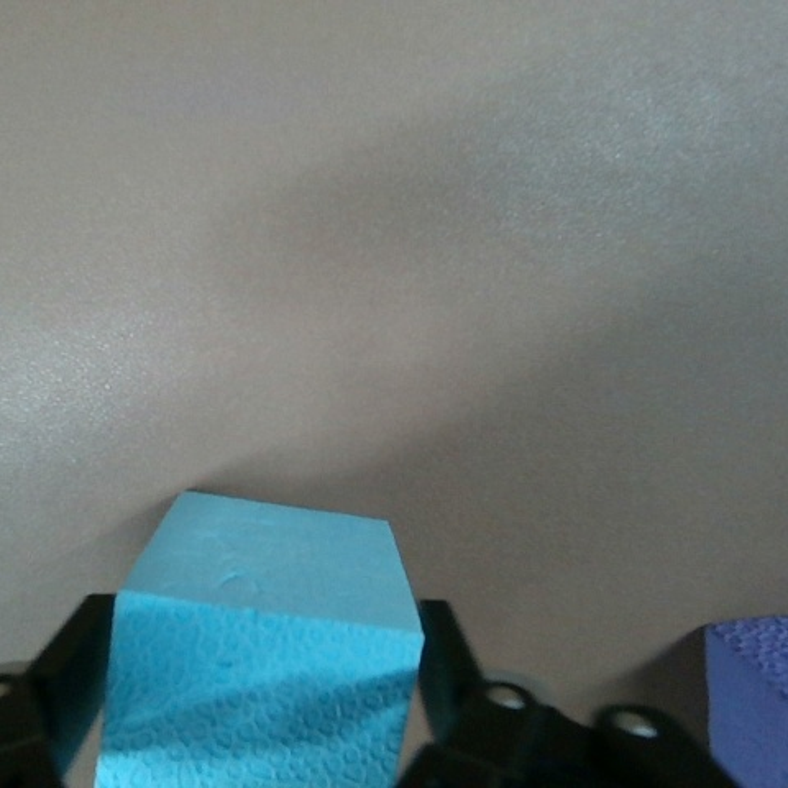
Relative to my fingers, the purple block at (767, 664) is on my right.
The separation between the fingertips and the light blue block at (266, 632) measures 5 centimeters.
